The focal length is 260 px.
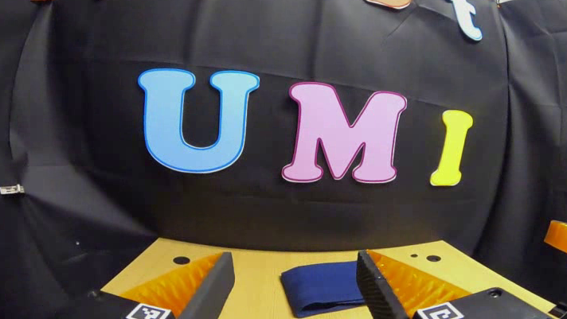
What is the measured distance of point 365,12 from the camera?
0.728 meters

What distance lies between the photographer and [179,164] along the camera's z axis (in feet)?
2.519

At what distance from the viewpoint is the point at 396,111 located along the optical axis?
0.803 m

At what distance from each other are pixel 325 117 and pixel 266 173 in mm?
276

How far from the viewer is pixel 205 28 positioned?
2.282 feet

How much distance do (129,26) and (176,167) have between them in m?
0.594

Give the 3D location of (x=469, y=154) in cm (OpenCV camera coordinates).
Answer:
(77.6, -0.5, 86.5)

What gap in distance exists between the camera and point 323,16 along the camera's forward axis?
2.342ft

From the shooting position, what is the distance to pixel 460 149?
0.845 metres

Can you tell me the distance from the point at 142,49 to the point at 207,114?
1.158 ft

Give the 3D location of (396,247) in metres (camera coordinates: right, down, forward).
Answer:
(0.463, 0.425, 0.933)

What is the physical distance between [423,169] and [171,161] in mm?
888

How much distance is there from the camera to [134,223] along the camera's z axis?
32.58 inches

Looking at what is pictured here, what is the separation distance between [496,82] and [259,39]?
41.84 inches

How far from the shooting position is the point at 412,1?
2.398 feet

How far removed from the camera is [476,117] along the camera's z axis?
0.835 m

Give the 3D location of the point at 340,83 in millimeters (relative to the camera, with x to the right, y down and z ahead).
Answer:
(183, -278, 771)

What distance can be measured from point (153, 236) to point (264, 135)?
2.059ft
